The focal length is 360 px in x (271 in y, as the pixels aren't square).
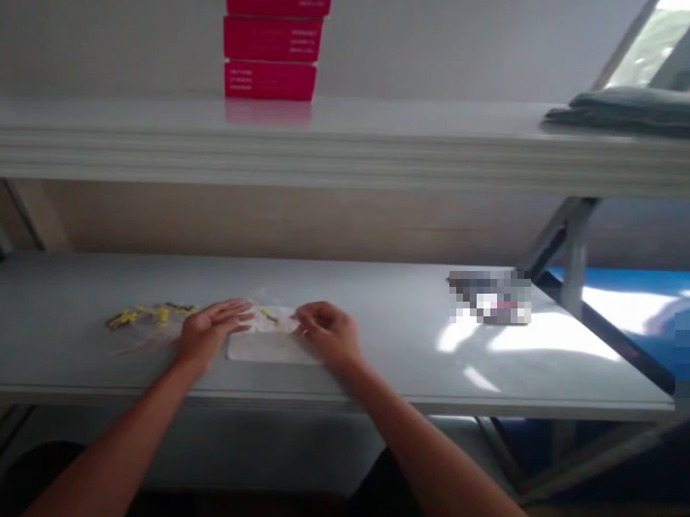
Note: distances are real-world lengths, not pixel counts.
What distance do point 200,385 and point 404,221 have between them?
81.6cm

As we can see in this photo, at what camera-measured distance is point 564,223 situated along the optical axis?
0.812 meters

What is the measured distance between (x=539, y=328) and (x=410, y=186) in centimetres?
103.5

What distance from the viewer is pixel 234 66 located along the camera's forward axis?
0.382 meters

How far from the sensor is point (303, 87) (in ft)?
1.336

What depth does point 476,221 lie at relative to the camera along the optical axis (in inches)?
45.08

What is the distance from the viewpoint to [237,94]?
0.401 metres

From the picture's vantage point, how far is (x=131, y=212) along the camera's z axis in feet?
2.840

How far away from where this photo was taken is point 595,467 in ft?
2.316

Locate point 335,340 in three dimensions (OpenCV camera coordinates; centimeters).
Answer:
(-1.7, 14.3, 49.3)

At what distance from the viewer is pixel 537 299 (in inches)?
31.59

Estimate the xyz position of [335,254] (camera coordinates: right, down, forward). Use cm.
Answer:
(-3.6, -1.8, 113.4)

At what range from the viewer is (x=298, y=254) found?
110.7 cm

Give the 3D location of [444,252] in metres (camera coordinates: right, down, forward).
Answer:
(0.285, -0.028, 1.174)
